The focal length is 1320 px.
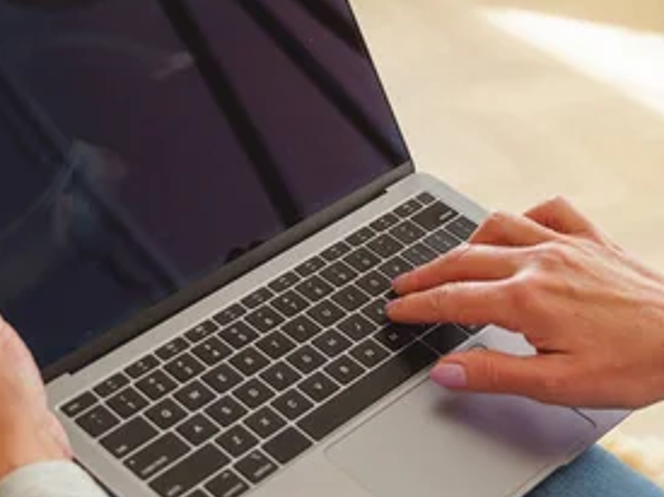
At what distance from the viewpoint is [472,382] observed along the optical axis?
856mm

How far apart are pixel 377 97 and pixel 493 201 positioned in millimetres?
950

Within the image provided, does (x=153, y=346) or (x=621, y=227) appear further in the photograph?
(x=621, y=227)

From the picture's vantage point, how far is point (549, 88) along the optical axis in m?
2.26

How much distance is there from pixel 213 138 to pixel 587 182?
116 cm

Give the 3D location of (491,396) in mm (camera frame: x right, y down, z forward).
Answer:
(106, 99, 878)

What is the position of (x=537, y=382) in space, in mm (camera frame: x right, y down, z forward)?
(130, 85, 835)

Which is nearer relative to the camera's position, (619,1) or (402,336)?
(402,336)

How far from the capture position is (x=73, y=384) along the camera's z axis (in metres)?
0.85

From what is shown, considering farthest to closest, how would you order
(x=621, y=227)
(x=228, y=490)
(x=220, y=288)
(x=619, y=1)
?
(x=619, y=1)
(x=621, y=227)
(x=220, y=288)
(x=228, y=490)

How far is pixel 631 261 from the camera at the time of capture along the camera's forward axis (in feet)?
2.98

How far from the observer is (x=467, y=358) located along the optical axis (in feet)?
2.82

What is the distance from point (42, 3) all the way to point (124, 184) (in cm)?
13

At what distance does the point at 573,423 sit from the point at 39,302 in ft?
1.17

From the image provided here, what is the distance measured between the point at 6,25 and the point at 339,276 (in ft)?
0.95

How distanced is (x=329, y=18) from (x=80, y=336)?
335 millimetres

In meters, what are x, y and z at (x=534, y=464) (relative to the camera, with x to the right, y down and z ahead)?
(0.13, 0.14, 0.84)

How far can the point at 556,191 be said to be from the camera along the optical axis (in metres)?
1.99

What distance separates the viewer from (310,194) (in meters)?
1.01

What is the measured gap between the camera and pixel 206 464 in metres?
0.81

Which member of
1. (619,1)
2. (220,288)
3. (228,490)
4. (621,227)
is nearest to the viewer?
(228,490)

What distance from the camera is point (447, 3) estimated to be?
2.52m

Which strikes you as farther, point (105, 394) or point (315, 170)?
point (315, 170)
